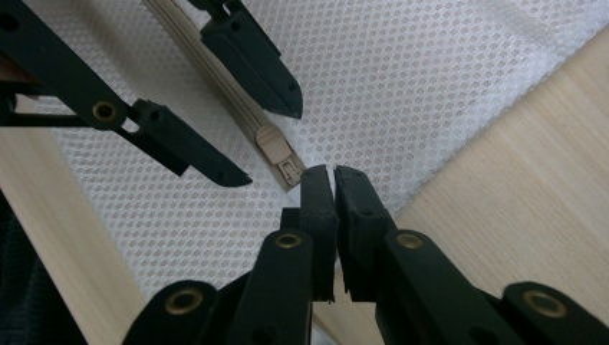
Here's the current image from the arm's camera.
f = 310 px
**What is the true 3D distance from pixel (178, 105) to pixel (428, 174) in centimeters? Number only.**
11.5

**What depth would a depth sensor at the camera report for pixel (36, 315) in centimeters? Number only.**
14.8

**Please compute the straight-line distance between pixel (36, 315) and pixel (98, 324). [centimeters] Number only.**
4.1

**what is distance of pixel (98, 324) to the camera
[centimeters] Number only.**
13.3

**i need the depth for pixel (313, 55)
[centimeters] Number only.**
14.1

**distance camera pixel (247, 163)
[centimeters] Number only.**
13.6

